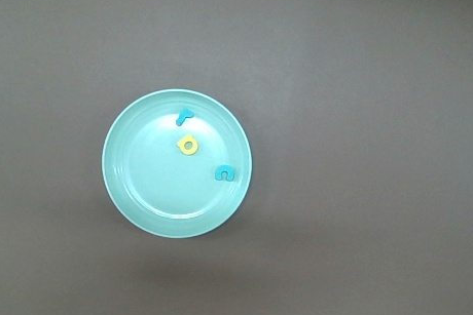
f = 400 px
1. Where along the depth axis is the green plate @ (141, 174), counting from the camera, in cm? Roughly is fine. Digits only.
55
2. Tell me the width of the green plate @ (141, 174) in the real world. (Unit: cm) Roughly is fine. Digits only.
20
